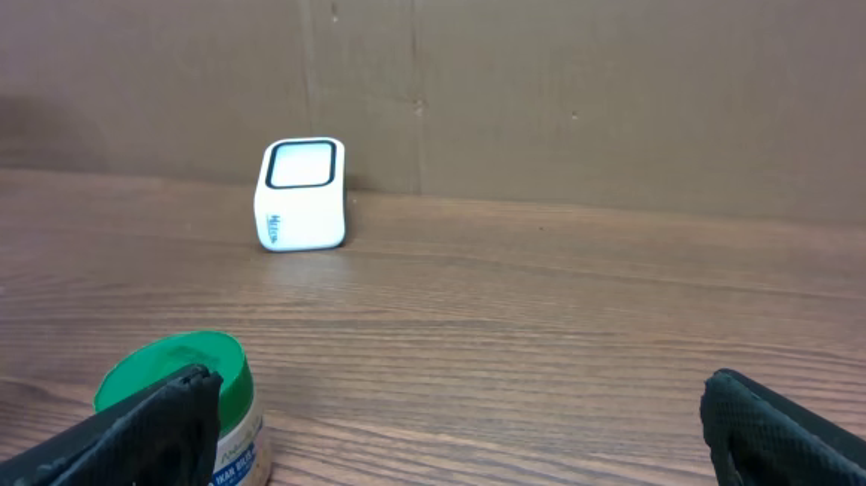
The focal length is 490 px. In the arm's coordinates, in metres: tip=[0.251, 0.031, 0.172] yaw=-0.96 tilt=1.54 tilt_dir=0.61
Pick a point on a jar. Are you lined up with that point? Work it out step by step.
Jar: at (210, 349)
Where the gripper would land if lowered vertically: below the image
Gap right in the image ≈ -0.139 m
Gap up in the image ≈ 0.128 m
Image right, in the arm's axes = (cos(yaw), sin(yaw)) = (cos(-0.96), sin(-0.96)) = (0.574, -0.819)
Image up, in the arm's axes = (-sin(yaw), cos(yaw)) = (0.819, 0.574)
Move = gap right * image right + gap up * image up = -0.139 * (0.574, -0.819) + 0.128 * (0.819, 0.574) = (0.025, 0.187) m
Goal = tip + move = (0.251, 0.031) + (0.025, 0.187) = (0.276, 0.218) m
Length of the move = sqrt(0.025^2 + 0.187^2) = 0.189 m
Lined up (within 0.02 m)? 0.189 >= 0.02, so no
